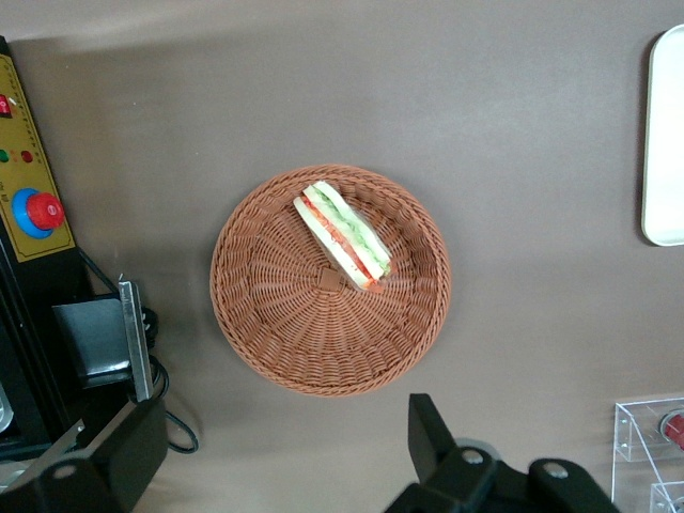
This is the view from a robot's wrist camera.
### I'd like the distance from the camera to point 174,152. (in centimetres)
52.2 centimeters

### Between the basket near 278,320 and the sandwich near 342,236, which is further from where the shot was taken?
the basket

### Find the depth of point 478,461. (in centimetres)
10.3 centimeters

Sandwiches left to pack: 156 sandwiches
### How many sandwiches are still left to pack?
156 sandwiches

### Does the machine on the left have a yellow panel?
Yes, the machine on the left has a yellow panel.

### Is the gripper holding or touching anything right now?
No, the gripper's black fingers look empty and aren't touching anything.

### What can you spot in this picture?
I can see a sandwich in a round woven basket, a black machine with a yellow control panel, a white tray-like object, a clear plastic box with something red in it, and black gripper parts on a grey surface.

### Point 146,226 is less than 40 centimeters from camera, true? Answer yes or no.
no

